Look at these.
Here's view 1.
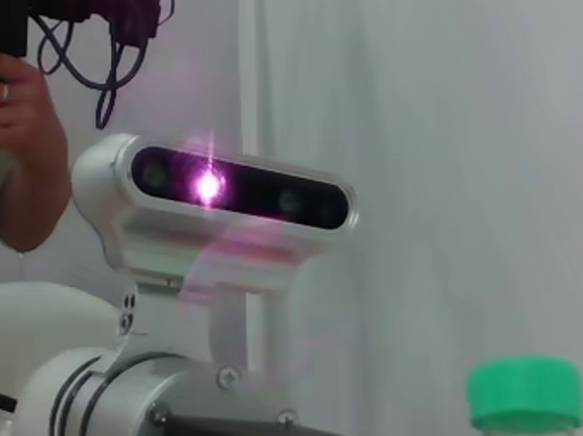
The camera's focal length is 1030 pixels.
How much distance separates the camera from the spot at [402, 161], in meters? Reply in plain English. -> Estimated at 1.14 metres.
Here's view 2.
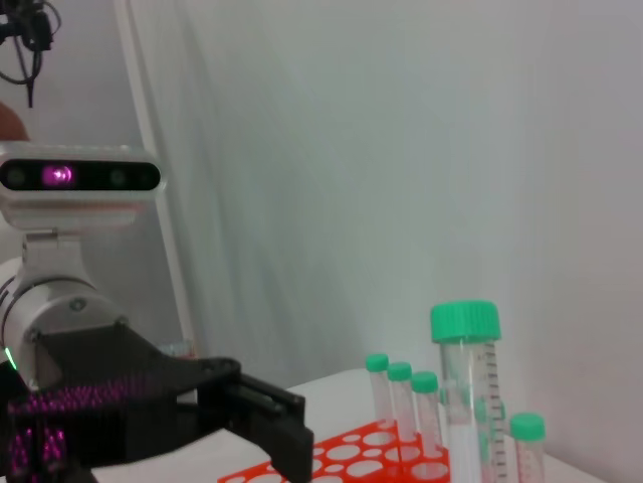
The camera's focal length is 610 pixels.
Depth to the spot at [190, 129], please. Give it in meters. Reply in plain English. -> 1.35 metres or so.
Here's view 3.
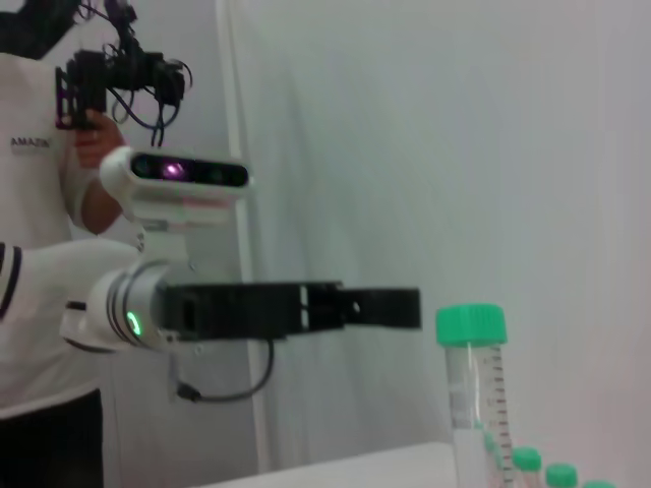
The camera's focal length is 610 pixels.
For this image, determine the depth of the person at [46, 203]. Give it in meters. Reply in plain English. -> 0.99 metres from the camera.
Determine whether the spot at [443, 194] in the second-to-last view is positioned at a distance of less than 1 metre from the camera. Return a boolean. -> True
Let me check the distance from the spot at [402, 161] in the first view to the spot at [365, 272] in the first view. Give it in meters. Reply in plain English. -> roughly 0.16 metres
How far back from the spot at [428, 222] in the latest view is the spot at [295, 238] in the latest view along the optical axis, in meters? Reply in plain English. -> The gap is 0.48 metres.
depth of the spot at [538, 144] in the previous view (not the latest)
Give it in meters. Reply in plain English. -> 0.54 metres from the camera.
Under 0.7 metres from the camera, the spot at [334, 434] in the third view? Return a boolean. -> False
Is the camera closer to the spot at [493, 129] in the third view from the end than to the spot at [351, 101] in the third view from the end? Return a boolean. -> True
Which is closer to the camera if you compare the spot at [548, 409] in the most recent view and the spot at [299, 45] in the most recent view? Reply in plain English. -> The spot at [548, 409] in the most recent view is in front.
